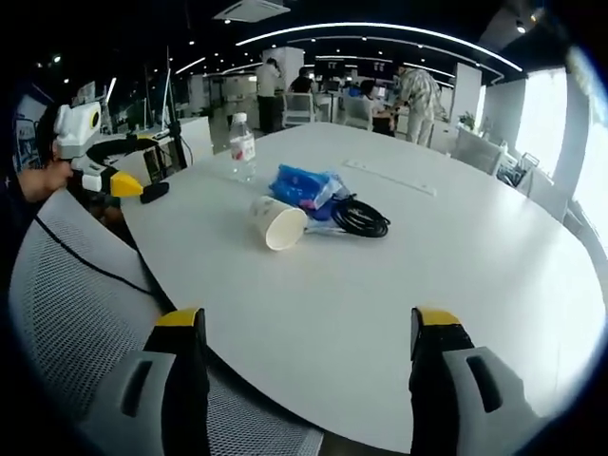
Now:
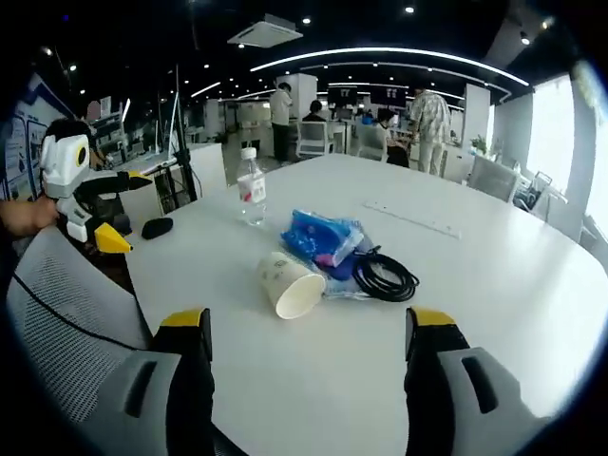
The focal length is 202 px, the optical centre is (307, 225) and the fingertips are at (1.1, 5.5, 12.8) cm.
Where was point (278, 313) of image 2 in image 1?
[268, 244]
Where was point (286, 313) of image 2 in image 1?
[274, 243]
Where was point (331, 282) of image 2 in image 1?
[312, 221]
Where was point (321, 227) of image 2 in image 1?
[304, 177]
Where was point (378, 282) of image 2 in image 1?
[354, 221]
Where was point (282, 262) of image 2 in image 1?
[270, 201]
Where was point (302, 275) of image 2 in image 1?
[286, 208]
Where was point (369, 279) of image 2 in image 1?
[345, 218]
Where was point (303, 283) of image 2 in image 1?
[287, 216]
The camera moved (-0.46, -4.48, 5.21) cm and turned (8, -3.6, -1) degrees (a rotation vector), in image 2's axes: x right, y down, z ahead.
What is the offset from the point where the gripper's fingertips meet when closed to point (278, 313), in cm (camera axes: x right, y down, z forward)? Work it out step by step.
Same point in image 1: (268, 244)
Lens distortion: too large to triangulate
Depth by eye ~ 23.7 cm
Right of the camera ~ -3.6 cm
Down from the camera ~ 11.3 cm
Offset = (right, down, depth) - fingertips = (-3.6, 11.3, 23.7) - (1.1, 5.5, 12.8) = (-4.7, 5.8, 10.9) cm
Is that point where the fingertips would close? no
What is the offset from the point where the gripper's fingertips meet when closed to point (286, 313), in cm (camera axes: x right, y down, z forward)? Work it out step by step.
Same point in image 1: (274, 243)
Lens distortion: too large to triangulate
Depth by eye ~ 24.5 cm
Right of the camera ~ -2.7 cm
Down from the camera ~ 11.5 cm
Offset = (right, down, depth) - fingertips = (-2.7, 11.5, 24.5) - (1.1, 5.5, 12.8) = (-3.8, 6.0, 11.7) cm
Is that point where the fingertips would close? no
